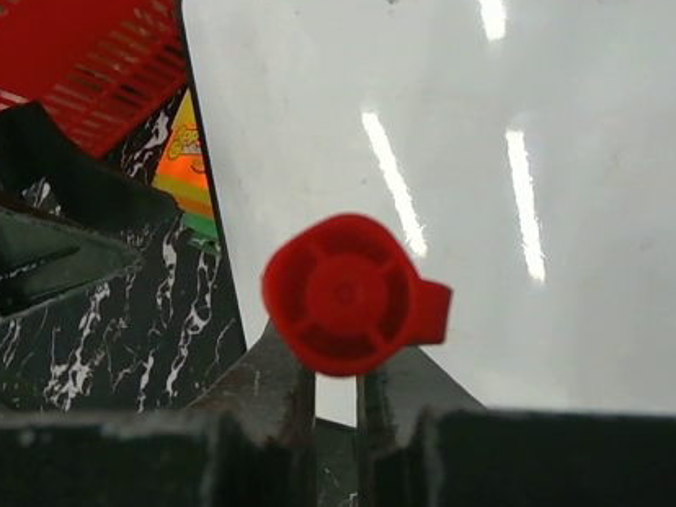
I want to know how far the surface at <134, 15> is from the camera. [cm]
53.7cm
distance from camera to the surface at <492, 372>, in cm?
34.0cm
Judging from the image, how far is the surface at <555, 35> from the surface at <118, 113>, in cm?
48.8cm
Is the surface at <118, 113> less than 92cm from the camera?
yes
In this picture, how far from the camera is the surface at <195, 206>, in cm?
51.7cm
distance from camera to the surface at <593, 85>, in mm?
261mm
